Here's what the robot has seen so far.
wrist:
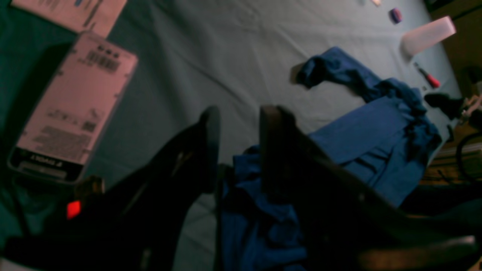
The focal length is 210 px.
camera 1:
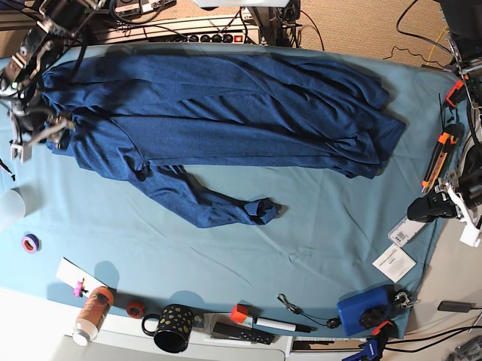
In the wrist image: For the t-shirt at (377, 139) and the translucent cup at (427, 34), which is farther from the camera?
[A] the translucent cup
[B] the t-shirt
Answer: A
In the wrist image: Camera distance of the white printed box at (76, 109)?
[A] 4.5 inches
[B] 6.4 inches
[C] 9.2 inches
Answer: B
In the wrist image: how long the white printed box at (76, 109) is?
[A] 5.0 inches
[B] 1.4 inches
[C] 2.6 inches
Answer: A
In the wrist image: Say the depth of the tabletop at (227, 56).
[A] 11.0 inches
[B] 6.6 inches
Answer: A
